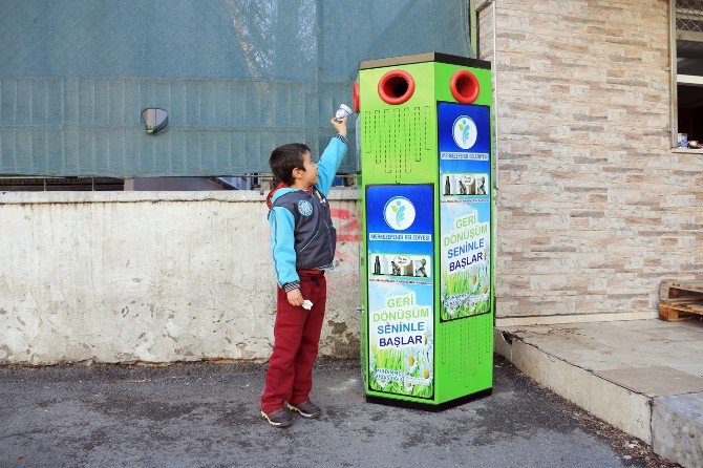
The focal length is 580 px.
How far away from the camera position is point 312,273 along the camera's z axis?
3.45m

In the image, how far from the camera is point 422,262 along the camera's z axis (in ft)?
11.7

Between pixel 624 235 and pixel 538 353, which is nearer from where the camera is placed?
pixel 538 353

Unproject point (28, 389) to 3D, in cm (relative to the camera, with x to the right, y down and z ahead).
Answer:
(-226, 109, 405)

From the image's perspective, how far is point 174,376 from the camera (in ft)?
14.3

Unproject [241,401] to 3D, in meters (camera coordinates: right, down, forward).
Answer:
(-0.73, 1.12, 3.86)

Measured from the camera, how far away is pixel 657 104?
5.32m

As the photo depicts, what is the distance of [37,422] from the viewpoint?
11.4 ft

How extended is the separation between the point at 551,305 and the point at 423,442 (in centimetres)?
235

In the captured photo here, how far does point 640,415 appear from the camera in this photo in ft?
10.2

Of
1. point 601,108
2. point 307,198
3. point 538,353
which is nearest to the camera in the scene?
point 307,198

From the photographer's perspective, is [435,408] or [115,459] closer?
[115,459]

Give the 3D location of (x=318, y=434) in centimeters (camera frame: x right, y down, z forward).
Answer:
(-19, 115, 330)

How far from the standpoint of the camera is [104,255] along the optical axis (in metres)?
4.39

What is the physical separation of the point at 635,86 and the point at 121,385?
5014 millimetres

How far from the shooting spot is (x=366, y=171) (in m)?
3.70

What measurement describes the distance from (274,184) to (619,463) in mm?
3057

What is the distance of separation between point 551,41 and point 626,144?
1166 millimetres

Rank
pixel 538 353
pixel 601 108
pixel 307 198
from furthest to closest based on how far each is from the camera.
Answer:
pixel 601 108 > pixel 538 353 > pixel 307 198

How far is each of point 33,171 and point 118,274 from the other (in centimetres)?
108

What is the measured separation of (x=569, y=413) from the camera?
3.56 metres

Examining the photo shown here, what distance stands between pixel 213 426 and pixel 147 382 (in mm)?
1067

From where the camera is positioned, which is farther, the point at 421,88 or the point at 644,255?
the point at 644,255
